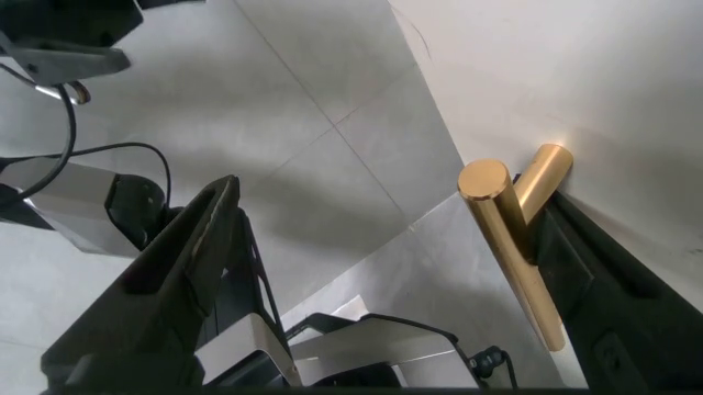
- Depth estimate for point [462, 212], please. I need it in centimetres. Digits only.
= 88.2
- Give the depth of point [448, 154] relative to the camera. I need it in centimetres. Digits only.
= 77.2
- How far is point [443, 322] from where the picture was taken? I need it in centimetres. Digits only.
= 78.6
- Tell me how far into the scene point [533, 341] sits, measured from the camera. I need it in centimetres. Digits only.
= 68.4
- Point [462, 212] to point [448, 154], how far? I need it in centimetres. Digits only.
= 18.2
